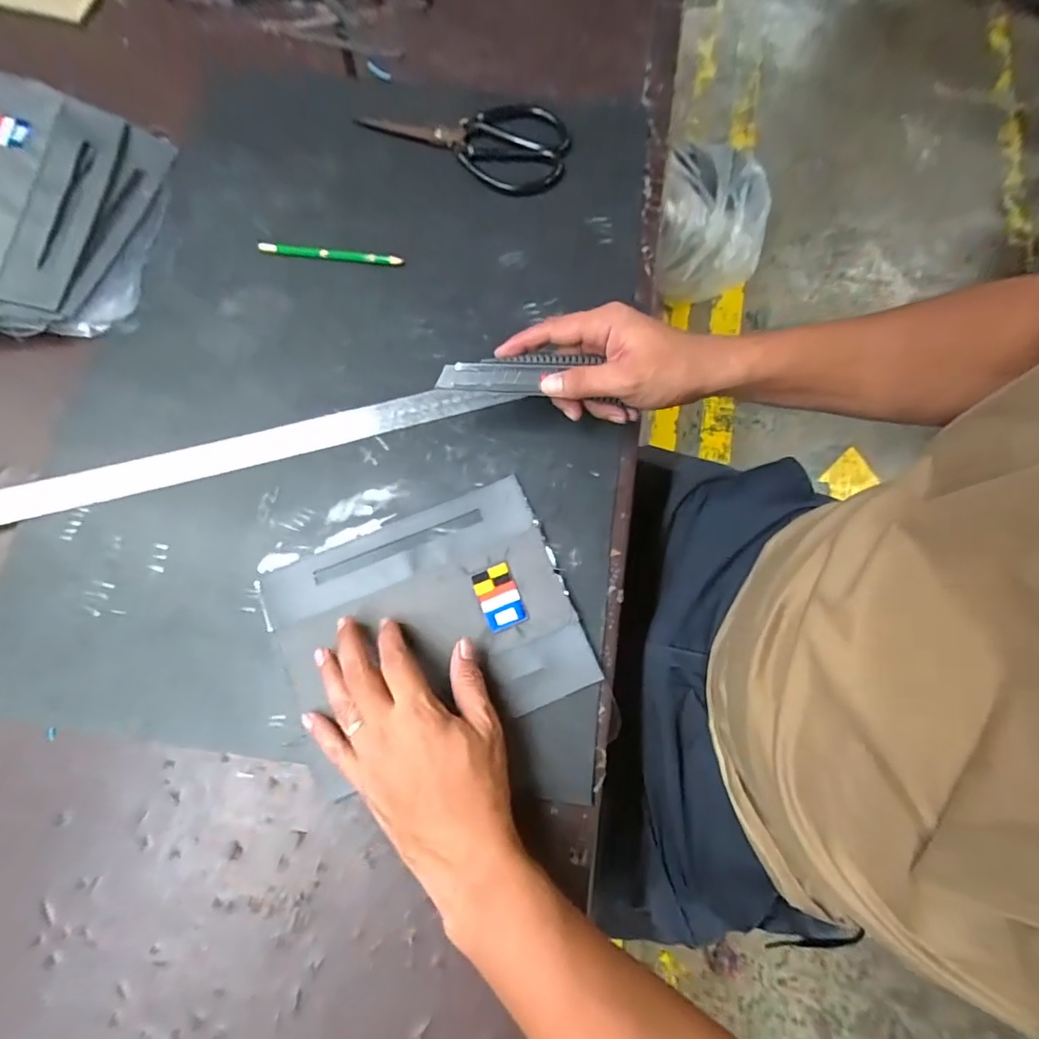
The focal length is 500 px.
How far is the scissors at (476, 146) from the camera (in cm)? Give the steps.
Opposite edges: (357, 124), (565, 124)
Real size across the view ≈ 21.3 cm
Apparent size = 565 − 357 = 208 px
Depth = focal length × real size ÷ apparent size = 500 × 21.3 ÷ 208 = 51.2 cm
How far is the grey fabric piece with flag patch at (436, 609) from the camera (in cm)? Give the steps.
Opposite edges: (291, 686), (561, 578)
Real size across the view ≈ 22.4 cm
Apparent size = √((561 − 291)² + (686 − 578)²) = 291 px
Depth = focal length × real size ÷ apparent size = 500 × 22.4 ÷ 291 = 38.5 cm
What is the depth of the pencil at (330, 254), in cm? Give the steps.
Opposite edges: (257, 248), (404, 262)
Real size across the view ≈ 14.1 cm
Apparent size = √((404 − 257)² + (262 − 248)²) = 148 px
Depth = focal length × real size ÷ apparent size = 500 × 14.1 ÷ 148 = 47.6 cm
